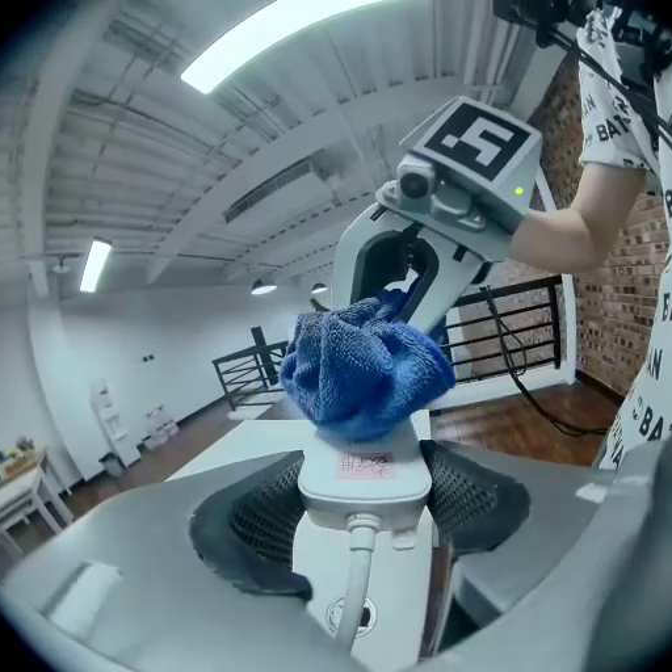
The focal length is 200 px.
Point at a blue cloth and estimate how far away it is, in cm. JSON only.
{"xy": [357, 372], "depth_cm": 9.1}
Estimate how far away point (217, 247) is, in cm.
312.9
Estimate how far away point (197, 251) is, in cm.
293.0
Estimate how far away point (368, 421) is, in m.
0.094
